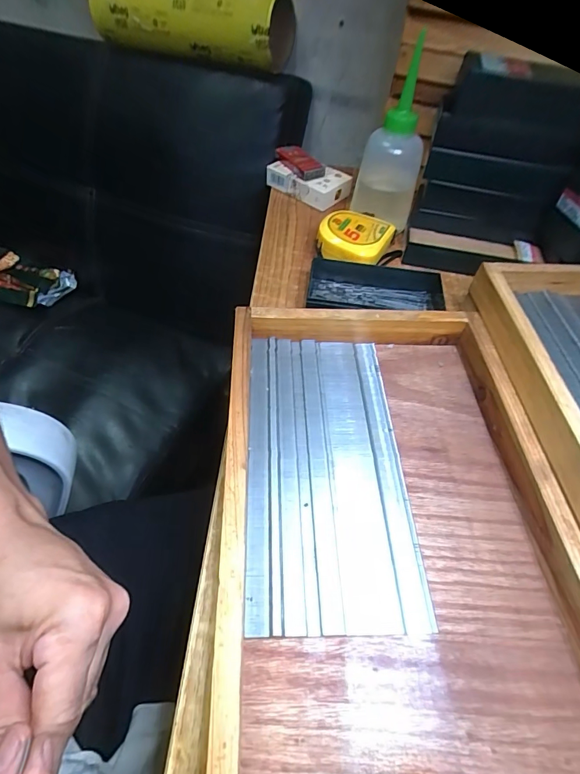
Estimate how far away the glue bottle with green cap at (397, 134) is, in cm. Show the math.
Opposite edges: (425, 31), (376, 218)
Real size ≈ 19.2 cm
Size in the image = √((425 − 376)² + (218 − 31)²) = 193 px
Focal length ≈ 410 px
Distance = focal length × real size / size in the image = 410 × 19.2 / 193 = 40.8 cm
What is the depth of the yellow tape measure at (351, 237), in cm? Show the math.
Opposite edges: (317, 232), (391, 241)
Real size ≈ 7.5 cm
Size in the image = √((391 − 317)² + (241 − 232)²) = 75 px
Distance = focal length × real size / size in the image = 410 × 7.5 / 75 = 41.0 cm
